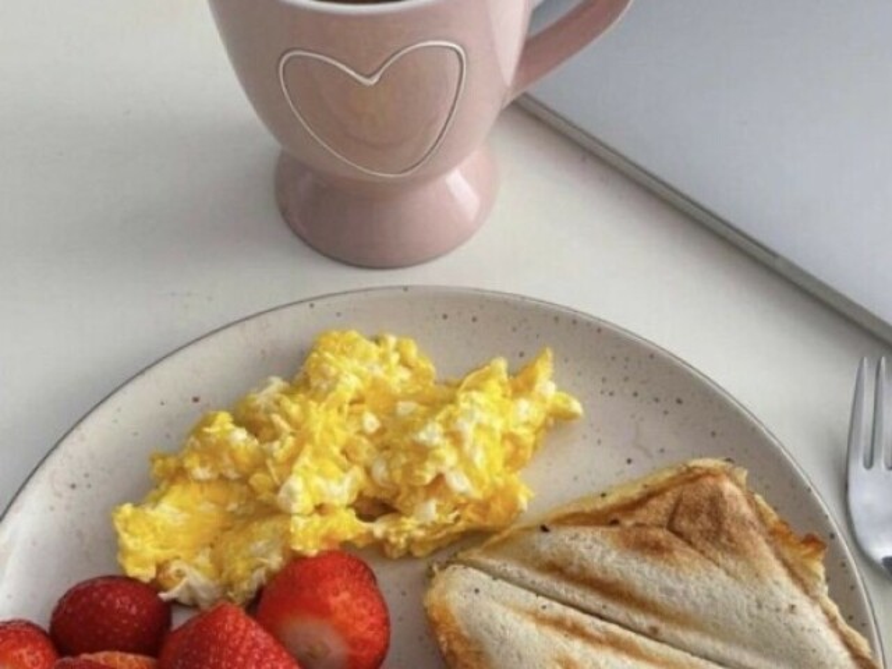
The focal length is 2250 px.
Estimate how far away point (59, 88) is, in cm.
77.2
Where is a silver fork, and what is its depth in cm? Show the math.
Position in the image: (871, 466)
Opposite edges: (866, 360), (888, 574)
Size in the image = sqrt((888 - 866)^2 + (574 - 360)^2) = 215 px
Physical size: about 6.3 cm
Distance from the camera = focal length * physical size / size in the image = 2250 * 6.3 / 215 = 65.9 cm
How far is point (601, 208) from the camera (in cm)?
73.5
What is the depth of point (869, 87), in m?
0.763
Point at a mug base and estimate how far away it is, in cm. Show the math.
Position in the image: (388, 213)
Opposite edges: (285, 216), (491, 208)
Size in the image = sqrt((491 - 285)^2 + (216 - 208)^2) = 206 px
Physical size: about 6.5 cm
Distance from the camera = focal length * physical size / size in the image = 2250 * 6.5 / 206 = 71.0 cm
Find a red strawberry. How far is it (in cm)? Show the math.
Position in the image: (110, 618)
Opposite edges: (50, 620), (169, 615)
Size in the image = sqrt((169 - 50)^2 + (620 - 615)^2) = 119 px
Physical size: about 3.3 cm
Distance from the camera = focal length * physical size / size in the image = 2250 * 3.3 / 119 = 62.4 cm
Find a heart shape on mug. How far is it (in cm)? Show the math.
Position in the image: (378, 105)
Opposite edges: (289, 105), (457, 105)
Size in the image = 457 - 289 = 168 px
Physical size: about 4.8 cm
Distance from the camera = focal length * physical size / size in the image = 2250 * 4.8 / 168 = 64.3 cm
